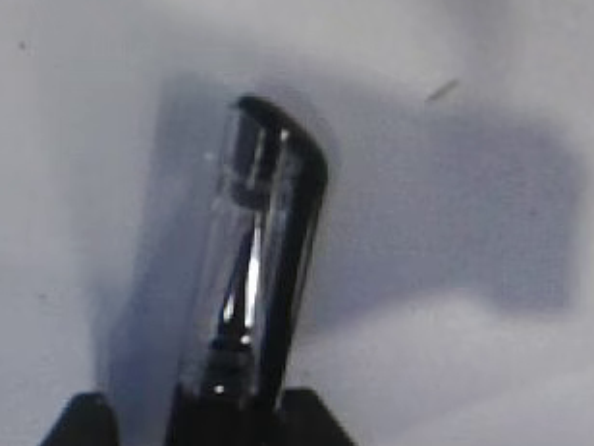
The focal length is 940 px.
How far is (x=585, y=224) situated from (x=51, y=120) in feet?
0.213

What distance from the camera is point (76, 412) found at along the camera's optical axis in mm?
107

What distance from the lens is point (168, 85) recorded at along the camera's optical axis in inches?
4.26

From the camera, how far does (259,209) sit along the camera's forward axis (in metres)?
0.109

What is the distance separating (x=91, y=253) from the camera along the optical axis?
0.114 m

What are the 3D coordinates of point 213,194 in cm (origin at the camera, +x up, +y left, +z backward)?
(0.3, 1.0, -11.2)

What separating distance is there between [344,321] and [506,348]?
0.068 feet

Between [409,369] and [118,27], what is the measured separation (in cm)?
5.6

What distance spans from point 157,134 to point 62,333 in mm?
29

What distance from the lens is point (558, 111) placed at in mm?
113

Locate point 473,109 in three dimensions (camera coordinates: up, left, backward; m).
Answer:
(0.013, -0.020, -0.112)

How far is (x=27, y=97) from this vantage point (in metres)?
0.107

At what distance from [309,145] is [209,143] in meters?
0.012

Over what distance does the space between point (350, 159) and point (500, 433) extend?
0.139ft

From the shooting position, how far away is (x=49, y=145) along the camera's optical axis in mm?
109

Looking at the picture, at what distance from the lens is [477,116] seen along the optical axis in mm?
113

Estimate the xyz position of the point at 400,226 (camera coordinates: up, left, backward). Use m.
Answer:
(0.000, -0.012, -0.116)

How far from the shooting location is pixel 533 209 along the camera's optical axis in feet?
0.384
